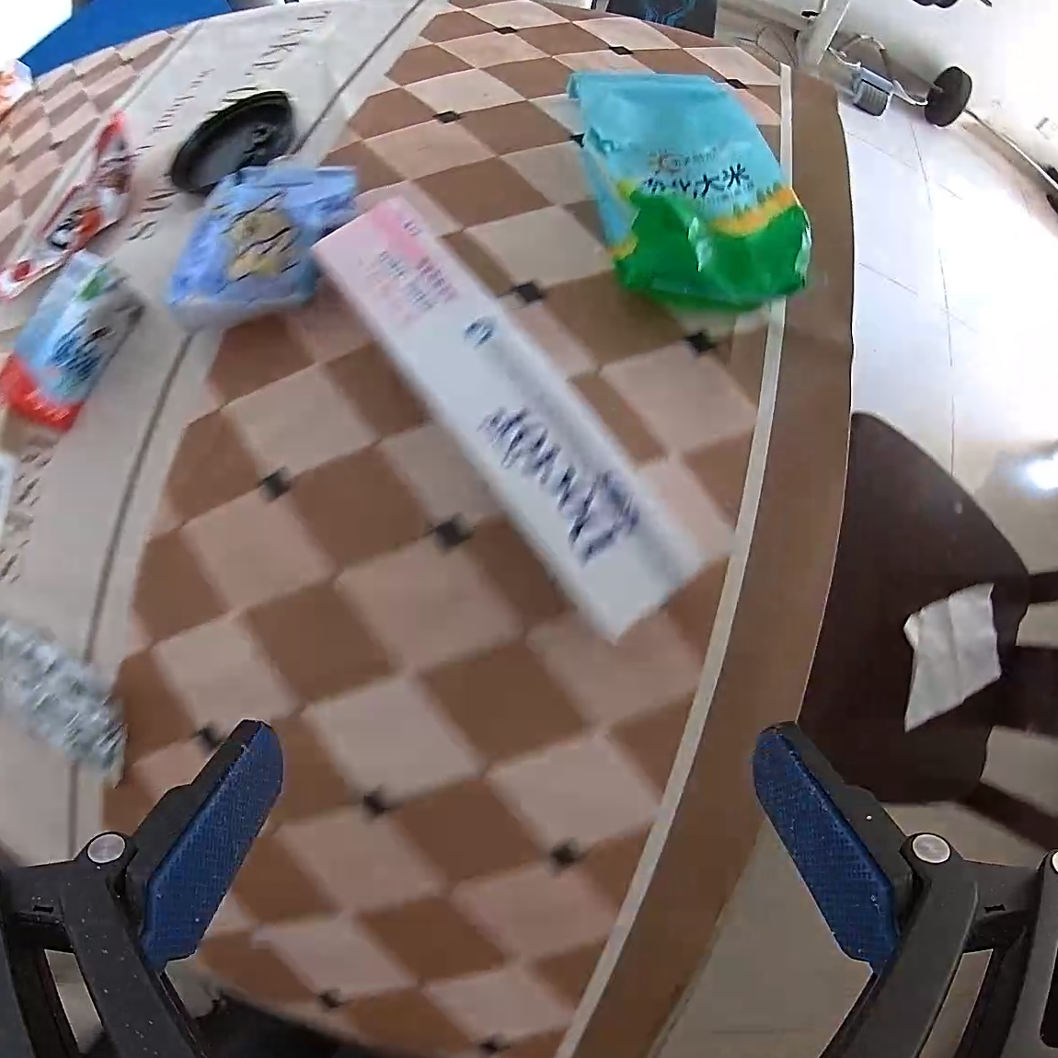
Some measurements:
Is it true that the snack wrapper located at (247,260) is anywhere but the right half of the image?
yes

Which side of the image is free of the snack wrapper located at (247,260), right or left?
right

